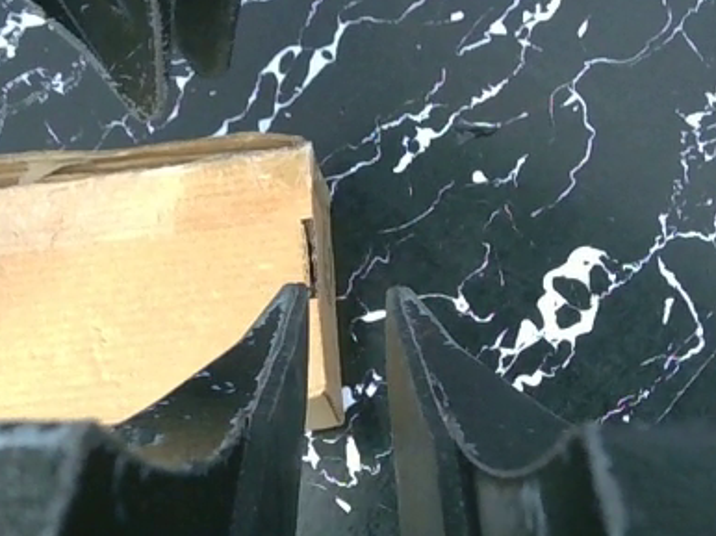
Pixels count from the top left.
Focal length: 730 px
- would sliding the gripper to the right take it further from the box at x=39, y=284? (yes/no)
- yes
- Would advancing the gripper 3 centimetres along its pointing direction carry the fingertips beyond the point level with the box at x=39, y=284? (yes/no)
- no
